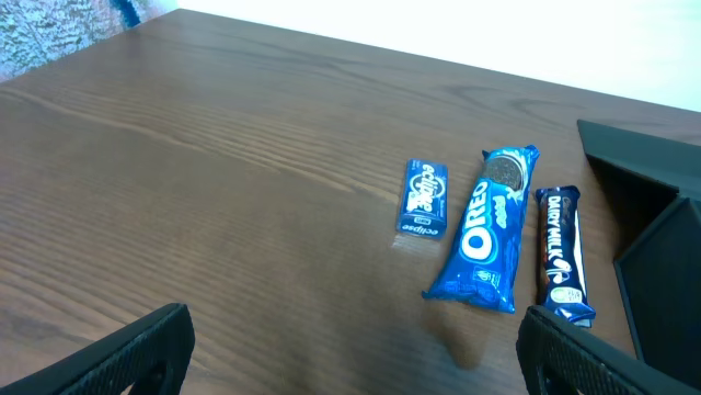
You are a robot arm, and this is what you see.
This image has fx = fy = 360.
Operator: If I rotate the picture 90 degrees clockwise, is the gripper above or below the Cadbury Dairy Milk bar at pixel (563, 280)?
[1] above
[2] below
Robot: 1
Operator: For a grab at the centre of this view, which way would the grab be too far relative to the Cadbury Dairy Milk bar, left or right?
[1] right
[2] left
Robot: 2
